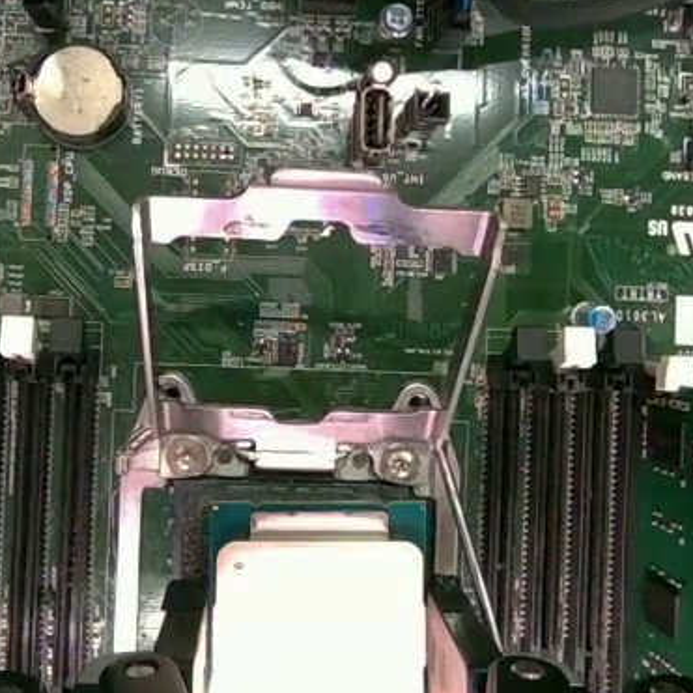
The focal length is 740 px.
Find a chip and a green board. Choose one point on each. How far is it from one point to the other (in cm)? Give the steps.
Chip: pixel (611, 83), depth ~ 17.1 cm
Green board: pixel (563, 139), depth ~ 17.1 cm
Offset in the image plane ~ 1.7 cm
Depth offset = 17.1 - 17.1 = 0.0 cm
Straight-line distance = sqrt(offset in the image plane**2 + depth offset**2) = sqrt(1.7**2 + 0.0**2) = 1.7 cm
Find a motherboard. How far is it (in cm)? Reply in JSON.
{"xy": [634, 204], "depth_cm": 17.1}
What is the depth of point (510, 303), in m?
0.169
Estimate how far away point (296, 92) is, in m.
0.169
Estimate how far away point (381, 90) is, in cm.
15.6
